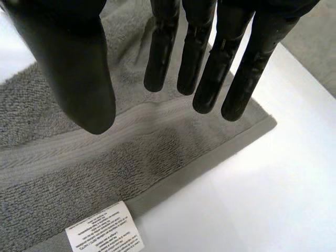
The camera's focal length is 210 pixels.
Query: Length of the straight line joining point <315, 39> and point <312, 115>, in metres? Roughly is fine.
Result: 0.26 m.
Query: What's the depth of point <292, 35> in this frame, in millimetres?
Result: 647 mm.
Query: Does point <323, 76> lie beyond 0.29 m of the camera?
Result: Yes.
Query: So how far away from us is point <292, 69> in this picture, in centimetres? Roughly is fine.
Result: 60 cm.
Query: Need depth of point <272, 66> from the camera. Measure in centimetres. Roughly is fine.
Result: 58 cm.
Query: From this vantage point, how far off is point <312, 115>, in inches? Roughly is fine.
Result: 19 in.
